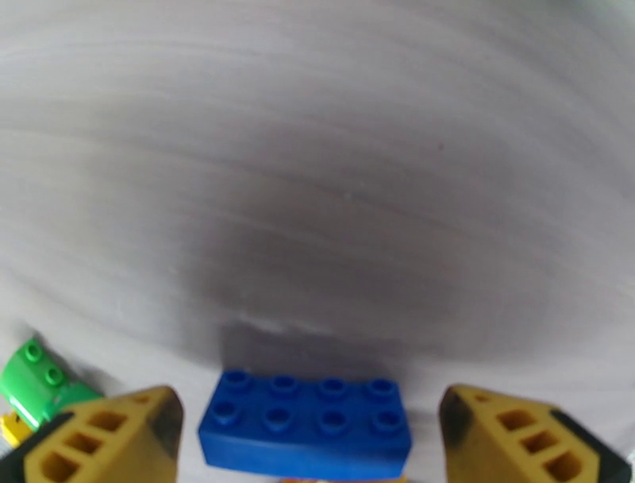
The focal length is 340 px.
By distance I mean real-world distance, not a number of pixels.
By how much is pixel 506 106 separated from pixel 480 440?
3.78 inches

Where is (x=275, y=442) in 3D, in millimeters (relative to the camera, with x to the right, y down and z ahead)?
(-11, 55, 79)

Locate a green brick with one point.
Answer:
(36, 381)

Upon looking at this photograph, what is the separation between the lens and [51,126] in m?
0.088

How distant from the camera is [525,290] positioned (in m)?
0.099

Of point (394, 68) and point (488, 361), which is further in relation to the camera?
point (488, 361)

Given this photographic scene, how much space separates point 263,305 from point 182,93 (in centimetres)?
7.0

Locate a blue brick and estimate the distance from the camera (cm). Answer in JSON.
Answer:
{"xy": [305, 425], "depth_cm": 8.7}

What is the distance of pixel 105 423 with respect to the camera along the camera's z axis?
0.066 meters

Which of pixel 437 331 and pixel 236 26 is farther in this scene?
pixel 437 331

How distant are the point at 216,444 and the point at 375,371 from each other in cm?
5.9

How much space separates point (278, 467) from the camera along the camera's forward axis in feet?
0.270

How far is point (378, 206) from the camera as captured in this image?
9.3cm

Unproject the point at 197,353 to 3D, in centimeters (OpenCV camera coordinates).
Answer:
(-4.2, 3.9, 10.9)

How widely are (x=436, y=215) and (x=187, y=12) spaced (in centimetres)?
10.0

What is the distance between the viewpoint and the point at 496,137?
86 mm

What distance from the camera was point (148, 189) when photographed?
0.307 ft

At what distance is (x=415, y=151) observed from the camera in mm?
88
